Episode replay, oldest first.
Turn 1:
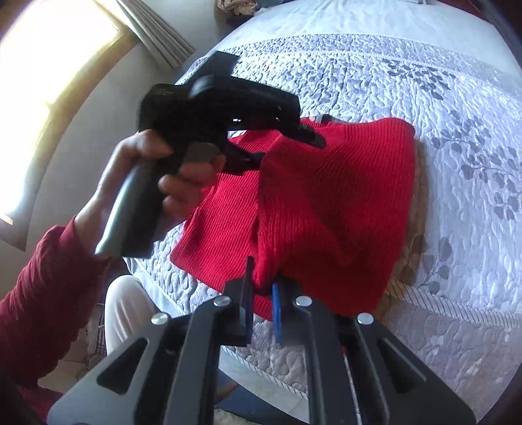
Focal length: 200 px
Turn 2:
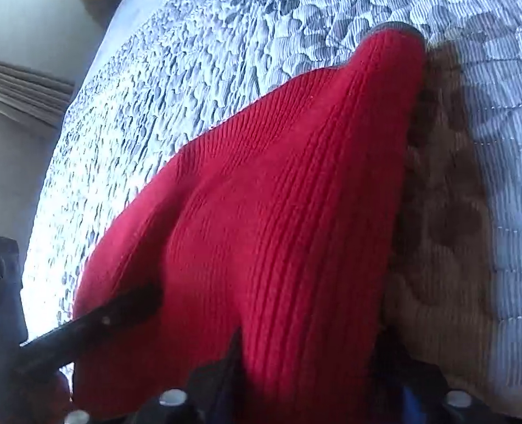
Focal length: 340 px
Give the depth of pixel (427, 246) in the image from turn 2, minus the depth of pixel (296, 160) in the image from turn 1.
-11.7 centimeters

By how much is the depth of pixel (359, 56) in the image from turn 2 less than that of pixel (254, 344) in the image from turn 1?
7.7 centimeters

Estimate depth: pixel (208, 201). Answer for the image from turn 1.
28.8 centimeters

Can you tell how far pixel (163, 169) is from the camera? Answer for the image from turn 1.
13.2 centimeters

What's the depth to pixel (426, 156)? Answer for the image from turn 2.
12.3 centimeters

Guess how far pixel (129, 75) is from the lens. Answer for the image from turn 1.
80.8 centimeters

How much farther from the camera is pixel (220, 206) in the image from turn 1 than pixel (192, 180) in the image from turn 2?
6.2 centimeters

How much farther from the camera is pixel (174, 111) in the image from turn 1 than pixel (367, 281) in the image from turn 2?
2.8 centimeters

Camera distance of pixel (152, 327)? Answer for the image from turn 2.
16.9 centimeters

